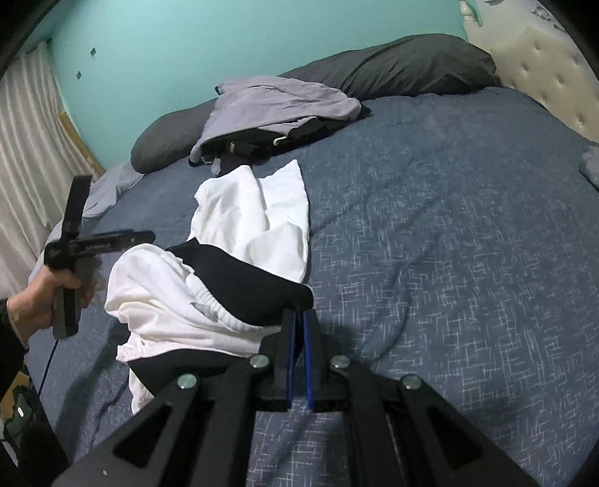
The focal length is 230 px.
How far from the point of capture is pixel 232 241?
0.941 feet

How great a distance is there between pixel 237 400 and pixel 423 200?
0.947 feet

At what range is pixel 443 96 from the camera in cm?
58.6

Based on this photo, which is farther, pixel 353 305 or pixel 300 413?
pixel 353 305

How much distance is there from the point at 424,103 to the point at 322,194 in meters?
0.566

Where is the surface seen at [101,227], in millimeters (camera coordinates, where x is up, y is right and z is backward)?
(87, -873, -744)

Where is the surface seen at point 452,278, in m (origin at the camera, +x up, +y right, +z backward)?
(-0.030, 0.141, -0.177)

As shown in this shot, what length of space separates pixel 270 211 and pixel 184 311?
0.666 ft

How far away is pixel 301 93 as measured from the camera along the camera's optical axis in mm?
658

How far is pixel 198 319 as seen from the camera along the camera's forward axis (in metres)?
0.143

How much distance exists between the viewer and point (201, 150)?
0.646m

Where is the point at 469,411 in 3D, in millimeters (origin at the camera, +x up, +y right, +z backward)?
(-111, 116, -92)

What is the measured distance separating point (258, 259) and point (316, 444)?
193mm

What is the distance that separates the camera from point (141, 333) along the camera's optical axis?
14.3cm

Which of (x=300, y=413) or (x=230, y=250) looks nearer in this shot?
(x=300, y=413)

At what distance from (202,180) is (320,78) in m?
0.584

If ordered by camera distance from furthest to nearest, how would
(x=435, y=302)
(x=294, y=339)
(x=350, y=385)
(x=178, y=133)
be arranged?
(x=178, y=133) → (x=435, y=302) → (x=294, y=339) → (x=350, y=385)

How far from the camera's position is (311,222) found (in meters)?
0.296

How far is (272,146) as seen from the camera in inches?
19.77

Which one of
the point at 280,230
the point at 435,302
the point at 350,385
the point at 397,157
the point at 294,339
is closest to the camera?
the point at 350,385

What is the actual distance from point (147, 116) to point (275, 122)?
4.007ft

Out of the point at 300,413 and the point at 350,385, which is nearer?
the point at 350,385

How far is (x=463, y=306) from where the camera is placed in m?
0.155
